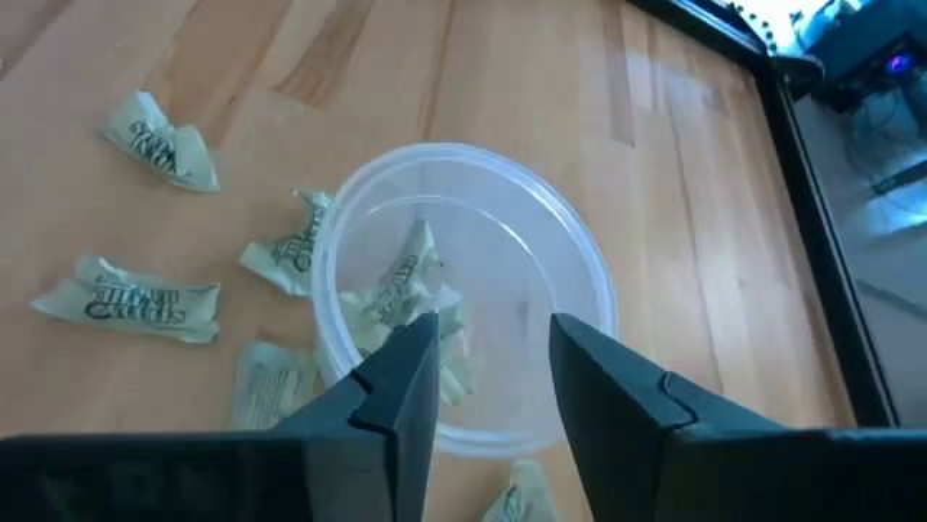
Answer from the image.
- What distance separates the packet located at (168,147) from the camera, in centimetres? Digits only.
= 20.7
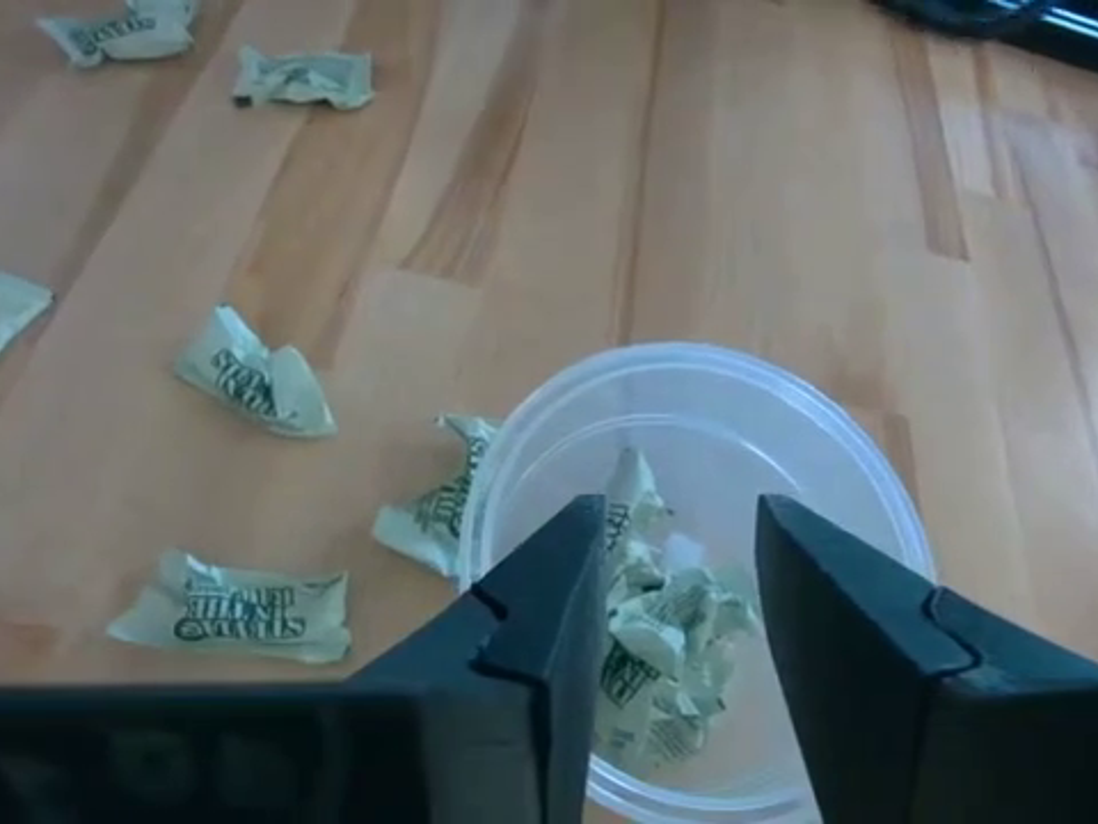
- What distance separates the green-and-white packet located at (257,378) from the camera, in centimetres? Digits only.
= 23.3
